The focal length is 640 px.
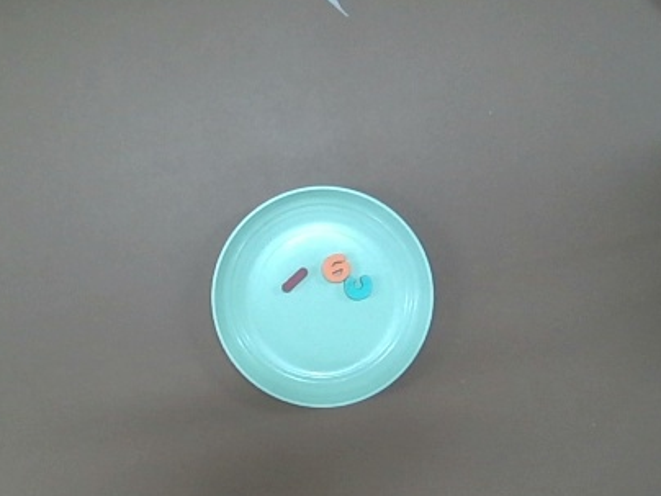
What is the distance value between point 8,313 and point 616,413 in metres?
0.581

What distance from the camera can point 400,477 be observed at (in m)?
0.594

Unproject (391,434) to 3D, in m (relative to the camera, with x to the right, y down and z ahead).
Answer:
(0.058, 0.178, 0.593)

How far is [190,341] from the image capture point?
57.8 centimetres

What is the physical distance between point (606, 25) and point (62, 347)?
1.889 feet

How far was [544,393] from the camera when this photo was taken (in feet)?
1.983

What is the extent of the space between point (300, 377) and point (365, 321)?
7.9 centimetres

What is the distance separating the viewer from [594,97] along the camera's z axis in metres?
0.605

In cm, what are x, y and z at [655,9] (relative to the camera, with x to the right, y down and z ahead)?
(29.1, -21.3, 60.8)

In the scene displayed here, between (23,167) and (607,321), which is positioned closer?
(23,167)

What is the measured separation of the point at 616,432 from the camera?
2.000 ft

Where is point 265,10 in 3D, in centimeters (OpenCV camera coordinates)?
(-5.8, -20.9, 58.1)

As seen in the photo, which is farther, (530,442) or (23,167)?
(530,442)

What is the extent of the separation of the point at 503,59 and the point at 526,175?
0.106 m

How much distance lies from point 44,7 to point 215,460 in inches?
17.25

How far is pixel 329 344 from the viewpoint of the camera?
580mm

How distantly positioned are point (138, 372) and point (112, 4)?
1.086 ft

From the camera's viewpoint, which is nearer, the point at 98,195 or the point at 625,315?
the point at 98,195

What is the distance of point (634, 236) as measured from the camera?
2.001ft

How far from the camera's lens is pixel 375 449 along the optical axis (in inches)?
23.31

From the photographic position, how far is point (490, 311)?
600 millimetres
